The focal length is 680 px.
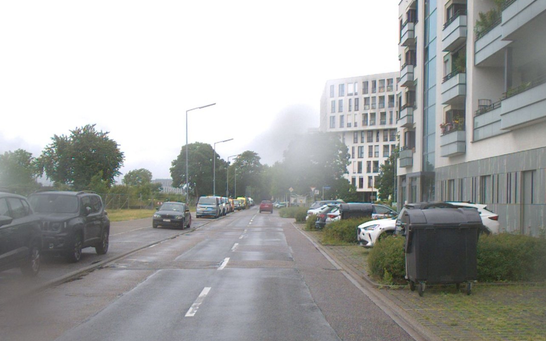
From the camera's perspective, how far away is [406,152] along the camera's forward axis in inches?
1959

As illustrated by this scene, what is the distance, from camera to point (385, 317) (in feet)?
33.1

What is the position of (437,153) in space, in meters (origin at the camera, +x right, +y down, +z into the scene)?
(9.74, -0.96, 40.53)

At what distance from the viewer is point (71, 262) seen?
16558mm

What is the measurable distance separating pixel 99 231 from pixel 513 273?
36.0 feet

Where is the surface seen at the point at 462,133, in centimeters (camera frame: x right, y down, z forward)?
(959, -177, 3462)

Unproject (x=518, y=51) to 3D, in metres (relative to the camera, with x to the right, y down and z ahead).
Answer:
(10.58, -4.87, 29.55)

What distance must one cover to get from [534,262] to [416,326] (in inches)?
198

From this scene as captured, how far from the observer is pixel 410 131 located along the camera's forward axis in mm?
49444

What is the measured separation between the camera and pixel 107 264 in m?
17.5

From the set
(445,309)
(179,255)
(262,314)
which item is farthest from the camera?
(179,255)

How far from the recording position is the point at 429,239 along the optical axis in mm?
11875

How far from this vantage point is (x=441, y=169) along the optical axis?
130 feet

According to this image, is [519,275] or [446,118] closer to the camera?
[519,275]

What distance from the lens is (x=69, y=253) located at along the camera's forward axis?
1650 centimetres

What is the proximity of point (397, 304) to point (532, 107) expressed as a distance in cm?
1589

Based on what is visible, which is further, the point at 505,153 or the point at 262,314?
the point at 505,153

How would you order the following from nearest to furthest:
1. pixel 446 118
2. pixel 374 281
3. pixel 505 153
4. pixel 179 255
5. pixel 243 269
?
pixel 374 281
pixel 243 269
pixel 179 255
pixel 505 153
pixel 446 118

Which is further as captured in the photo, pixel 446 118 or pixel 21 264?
pixel 446 118

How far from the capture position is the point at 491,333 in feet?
28.5

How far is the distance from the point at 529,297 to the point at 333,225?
1524 centimetres

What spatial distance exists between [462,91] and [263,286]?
963 inches

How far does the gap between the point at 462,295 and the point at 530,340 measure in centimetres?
415
